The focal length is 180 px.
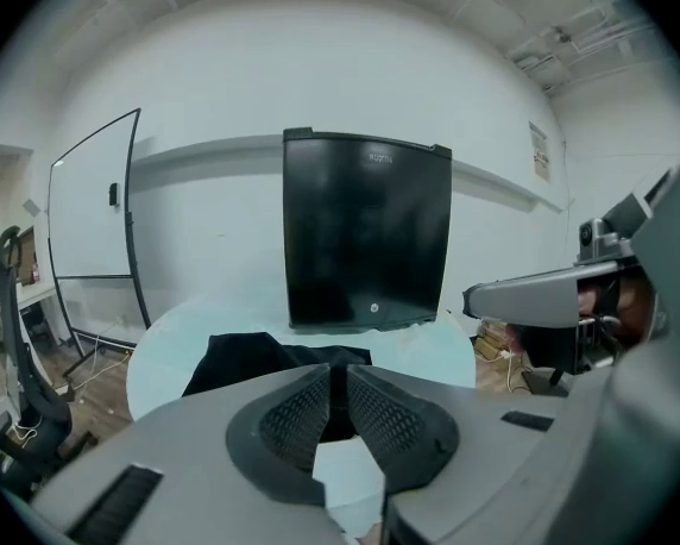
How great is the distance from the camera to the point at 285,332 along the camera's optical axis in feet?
1.451

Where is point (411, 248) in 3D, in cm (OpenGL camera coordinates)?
(16.7, 5.7, -39.9)

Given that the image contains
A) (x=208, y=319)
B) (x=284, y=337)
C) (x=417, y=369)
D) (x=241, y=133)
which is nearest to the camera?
(x=417, y=369)

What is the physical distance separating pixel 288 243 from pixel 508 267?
6.154 feet

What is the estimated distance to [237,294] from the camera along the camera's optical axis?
0.672 meters

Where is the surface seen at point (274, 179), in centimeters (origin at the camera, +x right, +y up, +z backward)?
(-35.6, 50.6, -87.8)

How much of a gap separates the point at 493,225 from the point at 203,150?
2.024 metres

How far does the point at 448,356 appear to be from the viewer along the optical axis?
34.2 centimetres

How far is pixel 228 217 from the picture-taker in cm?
89.2

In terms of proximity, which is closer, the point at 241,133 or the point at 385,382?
the point at 385,382

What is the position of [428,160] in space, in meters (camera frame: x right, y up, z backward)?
(0.204, 0.261, -0.352)

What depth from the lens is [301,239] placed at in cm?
36.7

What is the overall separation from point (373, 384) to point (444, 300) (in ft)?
4.610

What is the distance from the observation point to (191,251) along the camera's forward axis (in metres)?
0.901

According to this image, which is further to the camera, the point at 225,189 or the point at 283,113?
the point at 225,189

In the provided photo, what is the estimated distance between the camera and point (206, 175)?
81.1 cm

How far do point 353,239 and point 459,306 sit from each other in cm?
136.1

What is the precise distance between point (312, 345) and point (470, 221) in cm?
134.4

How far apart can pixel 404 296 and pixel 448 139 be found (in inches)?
40.96

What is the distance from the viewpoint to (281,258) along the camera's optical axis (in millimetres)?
988

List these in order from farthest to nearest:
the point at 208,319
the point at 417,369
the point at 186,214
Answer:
the point at 186,214
the point at 208,319
the point at 417,369

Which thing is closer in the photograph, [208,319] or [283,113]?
[208,319]

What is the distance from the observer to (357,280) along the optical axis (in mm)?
399
